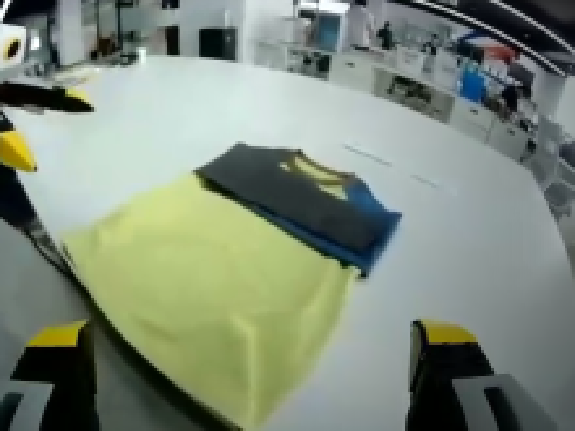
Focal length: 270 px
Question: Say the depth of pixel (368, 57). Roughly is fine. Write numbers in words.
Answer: Two hundred twenty-five centimetres.

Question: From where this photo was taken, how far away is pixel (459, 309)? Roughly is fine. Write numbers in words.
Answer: Thirty-one centimetres.

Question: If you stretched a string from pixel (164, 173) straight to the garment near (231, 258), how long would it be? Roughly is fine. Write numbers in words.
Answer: Twenty-three centimetres.

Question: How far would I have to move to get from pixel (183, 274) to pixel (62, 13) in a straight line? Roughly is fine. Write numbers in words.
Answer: Six hundred seventy-three centimetres.

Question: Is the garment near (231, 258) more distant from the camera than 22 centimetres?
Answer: Yep.

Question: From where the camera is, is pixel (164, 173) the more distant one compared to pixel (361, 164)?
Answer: Nope.

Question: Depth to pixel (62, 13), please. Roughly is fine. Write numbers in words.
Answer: Two hundred ninety-eight centimetres.

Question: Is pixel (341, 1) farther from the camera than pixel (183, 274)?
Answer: Yep.

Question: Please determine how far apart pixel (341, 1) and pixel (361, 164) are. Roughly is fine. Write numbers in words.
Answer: Five hundred twenty-five centimetres.

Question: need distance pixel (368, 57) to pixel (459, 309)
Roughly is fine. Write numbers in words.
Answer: Two hundred sixty-one centimetres.

